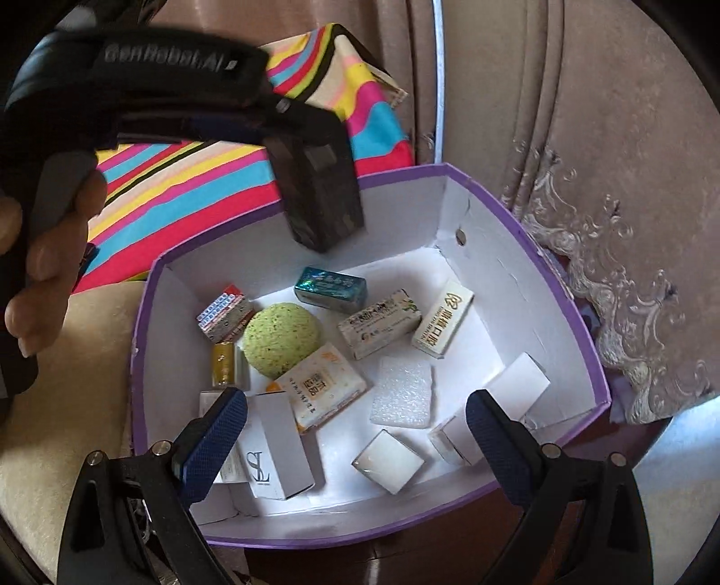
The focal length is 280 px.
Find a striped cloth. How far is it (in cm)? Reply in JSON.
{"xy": [166, 191], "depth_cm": 29.6}
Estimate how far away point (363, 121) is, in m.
0.27
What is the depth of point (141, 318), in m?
0.18
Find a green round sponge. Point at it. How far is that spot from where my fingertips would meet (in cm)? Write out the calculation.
Where the fingertips would meet: pixel (358, 385), depth ~ 12.9 cm
Green round sponge: pixel (281, 336), depth ~ 25.8 cm
Forward = object depth - fingertip depth = 25.8 - 12.9 = 12.9 cm
Right of the fingertips ~ -7.2 cm
Down from the fingertips ~ -1.0 cm
Distance = sqrt(forward**2 + right**2 + down**2) = sqrt(12.9**2 + (-7.2)**2 + (-1.0)**2) = 14.8 cm
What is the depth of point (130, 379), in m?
0.15
